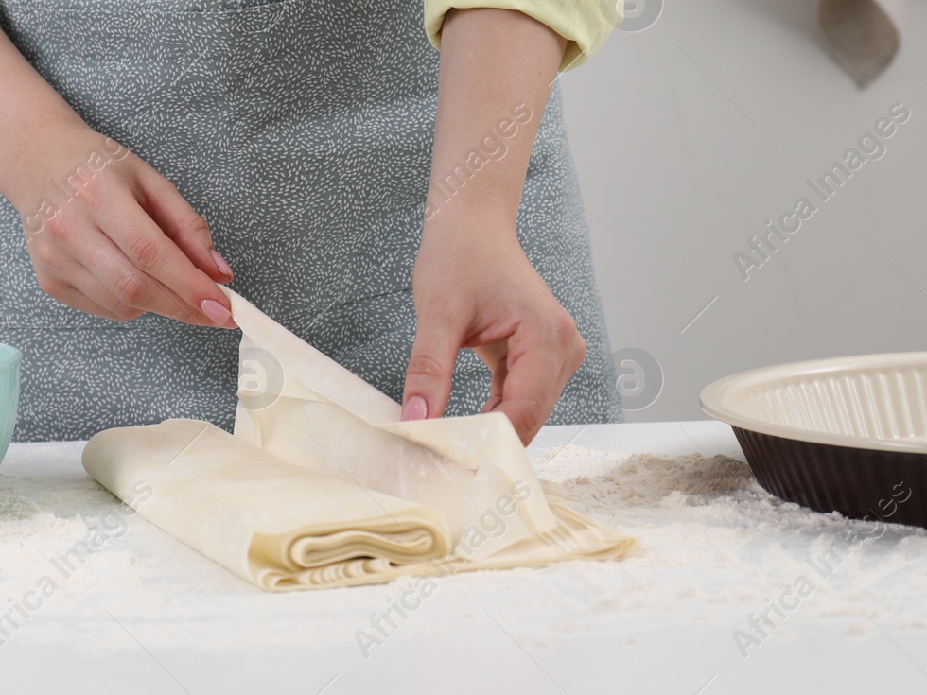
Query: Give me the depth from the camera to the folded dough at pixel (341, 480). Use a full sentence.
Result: The z-distance from the camera to the folded dough at pixel (341, 480) is 93.1 centimetres.
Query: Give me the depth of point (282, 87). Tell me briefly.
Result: The z-distance from the camera to point (282, 87) is 123.3 centimetres.
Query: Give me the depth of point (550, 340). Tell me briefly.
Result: The z-distance from the camera to point (550, 340) is 97.7 centimetres.
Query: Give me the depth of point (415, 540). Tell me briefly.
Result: The z-distance from the camera to point (415, 540) is 84.1 centimetres.
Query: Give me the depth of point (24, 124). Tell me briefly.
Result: The z-distance from the camera to point (24, 124) is 112.2 centimetres.
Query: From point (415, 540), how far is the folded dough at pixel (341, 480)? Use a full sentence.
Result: A string stretched from point (415, 540) to the folded dough at pixel (341, 480) would measure 9.8 centimetres.
